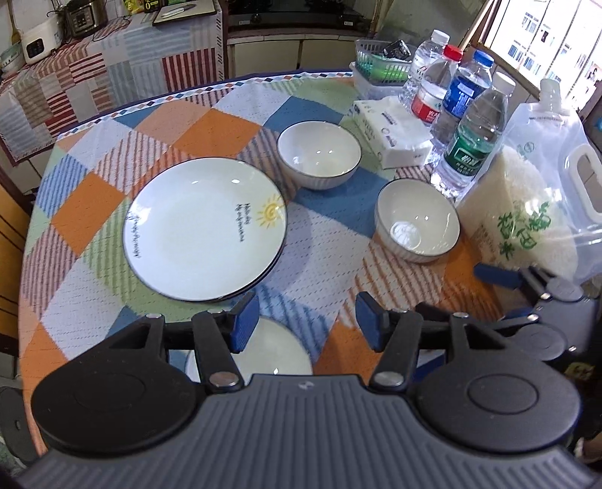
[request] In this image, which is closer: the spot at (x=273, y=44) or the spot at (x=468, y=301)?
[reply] The spot at (x=468, y=301) is closer to the camera.
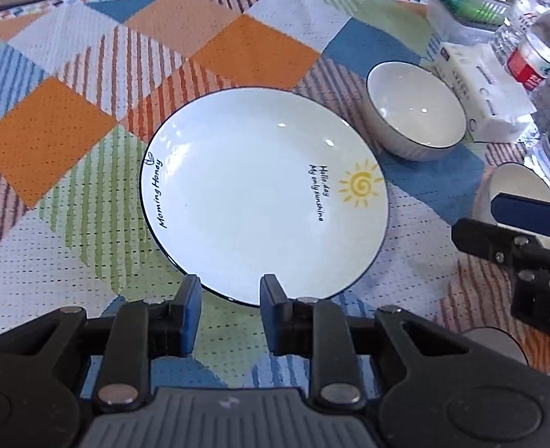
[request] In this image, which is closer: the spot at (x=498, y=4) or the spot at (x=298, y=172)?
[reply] The spot at (x=298, y=172) is closer to the camera.
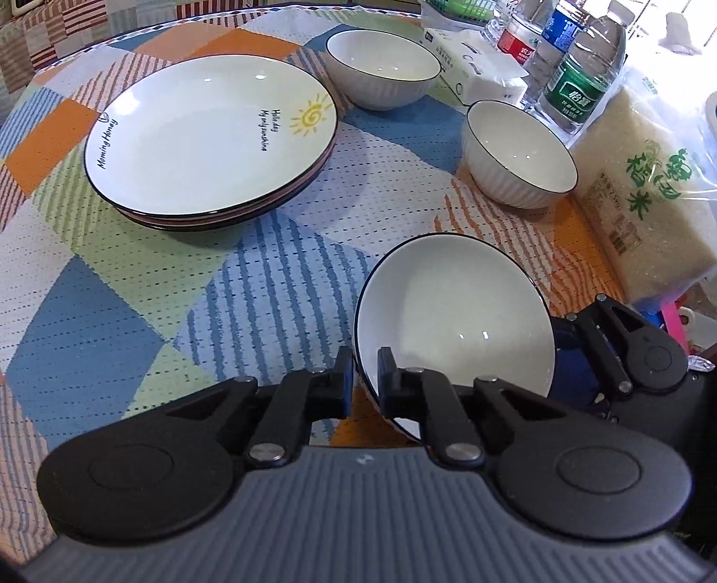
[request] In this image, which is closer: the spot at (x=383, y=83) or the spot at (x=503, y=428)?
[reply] The spot at (x=503, y=428) is closer to the camera.
